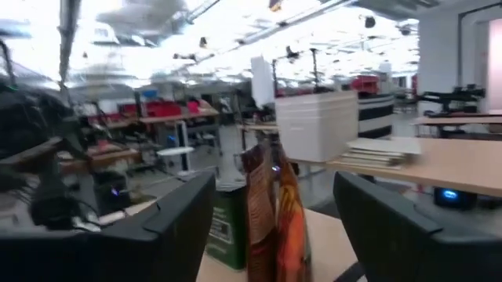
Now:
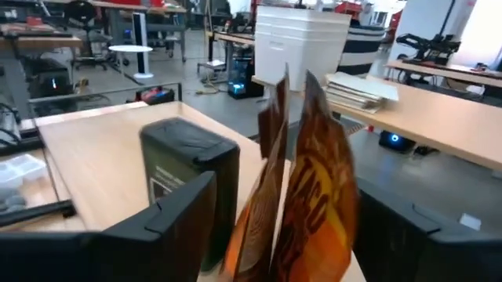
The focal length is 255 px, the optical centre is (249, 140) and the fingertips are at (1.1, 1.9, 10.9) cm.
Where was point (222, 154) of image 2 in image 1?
[239, 189]
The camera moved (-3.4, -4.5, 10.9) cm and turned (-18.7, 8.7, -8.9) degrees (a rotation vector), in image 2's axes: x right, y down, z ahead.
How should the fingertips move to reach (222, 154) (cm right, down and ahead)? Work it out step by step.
Match in image 1: (239, 189)
Lens distortion: small
Without the rotation = (239, 189) rotated by (18.7, -8.7, 8.9) degrees = (199, 100)
Shift in y = 100 − 154 = -54 px
Pixels from centre = 100 − 140 = -40 px
Depth = (focal length × move down − pixels from centre × move ahead) / shift = (255 × (-4.5) − (-40) × 10.9) / (-54) = (-1147.5 − (-436)) / (-54) = -711.5 / (-54) = 13.2 cm
Right of the camera = (x − centre x) × depth / focal length = (222 − 249) × 13.2 / 255 = -1.4 cm
Down from the camera = (y − centre y) × depth / focal length = (154 − 140) × 13.2 / 255 = 0.7 cm
Offset = (right, down, depth) − fingertips = (-1.4, 0.7, 13.2) − (1.1, 1.9, 10.9) = (-2.5, -1.2, 2.3) cm
Between the fingers? no
